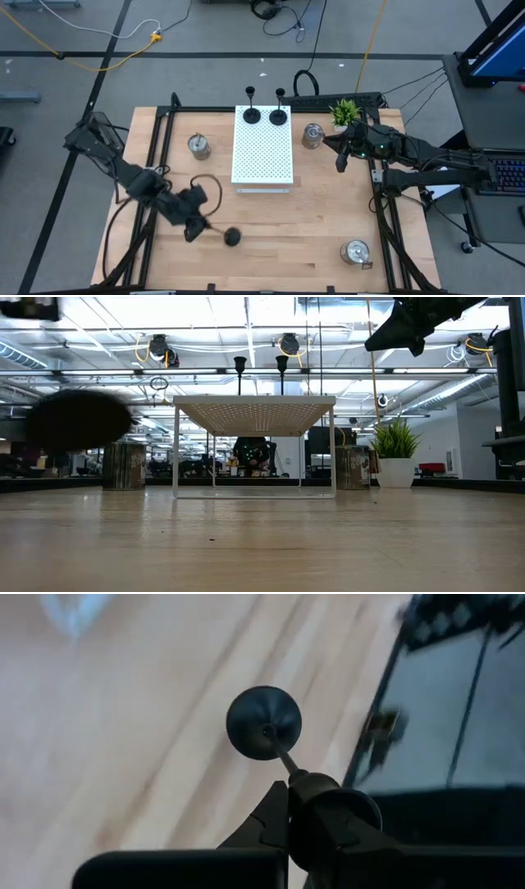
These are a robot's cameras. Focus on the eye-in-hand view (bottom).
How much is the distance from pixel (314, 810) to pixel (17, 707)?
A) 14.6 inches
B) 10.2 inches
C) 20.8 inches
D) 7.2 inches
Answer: B
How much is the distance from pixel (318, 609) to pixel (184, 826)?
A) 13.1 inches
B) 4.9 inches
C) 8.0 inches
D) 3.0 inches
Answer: A
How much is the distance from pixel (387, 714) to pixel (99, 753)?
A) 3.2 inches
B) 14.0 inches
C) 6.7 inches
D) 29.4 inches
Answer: B
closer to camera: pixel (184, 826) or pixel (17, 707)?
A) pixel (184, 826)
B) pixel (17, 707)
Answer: B
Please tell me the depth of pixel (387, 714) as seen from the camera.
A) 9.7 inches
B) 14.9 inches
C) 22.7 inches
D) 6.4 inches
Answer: B
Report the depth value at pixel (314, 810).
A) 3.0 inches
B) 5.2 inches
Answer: A
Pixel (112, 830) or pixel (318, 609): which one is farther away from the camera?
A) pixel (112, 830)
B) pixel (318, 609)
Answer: B
